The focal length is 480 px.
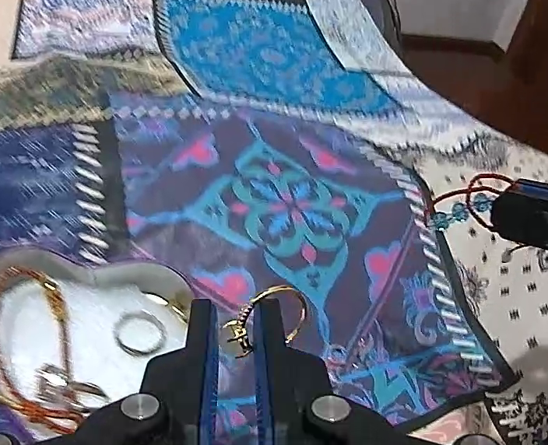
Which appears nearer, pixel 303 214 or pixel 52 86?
pixel 303 214

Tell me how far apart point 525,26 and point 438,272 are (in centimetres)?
212.1

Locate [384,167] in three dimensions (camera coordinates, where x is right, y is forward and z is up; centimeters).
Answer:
(7.9, 33.6, 3.9)

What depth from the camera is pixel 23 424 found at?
0.153 m

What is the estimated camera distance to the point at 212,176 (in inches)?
10.83

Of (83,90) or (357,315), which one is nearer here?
(357,315)

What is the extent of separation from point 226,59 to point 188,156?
28.5 centimetres

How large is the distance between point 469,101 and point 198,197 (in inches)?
71.03

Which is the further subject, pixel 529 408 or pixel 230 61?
pixel 230 61

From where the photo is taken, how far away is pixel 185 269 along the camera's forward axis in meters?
0.243

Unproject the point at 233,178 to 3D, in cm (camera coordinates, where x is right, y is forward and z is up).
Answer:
(-2.4, 27.9, 2.6)

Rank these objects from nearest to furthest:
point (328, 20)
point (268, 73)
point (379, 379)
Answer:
point (379, 379) → point (268, 73) → point (328, 20)

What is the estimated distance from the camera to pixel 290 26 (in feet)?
2.020

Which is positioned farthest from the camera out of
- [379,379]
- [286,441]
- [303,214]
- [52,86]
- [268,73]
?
[268,73]

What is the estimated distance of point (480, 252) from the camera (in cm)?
30.9

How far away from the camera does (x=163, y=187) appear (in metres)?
0.261

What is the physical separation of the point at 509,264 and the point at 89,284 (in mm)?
265

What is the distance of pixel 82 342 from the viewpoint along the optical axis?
186 millimetres

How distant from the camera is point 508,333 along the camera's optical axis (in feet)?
0.883

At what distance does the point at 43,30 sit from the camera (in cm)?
47.3

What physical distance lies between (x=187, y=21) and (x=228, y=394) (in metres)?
0.484

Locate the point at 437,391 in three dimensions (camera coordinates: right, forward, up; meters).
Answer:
(0.091, 0.242, -0.094)

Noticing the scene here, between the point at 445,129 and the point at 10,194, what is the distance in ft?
1.280
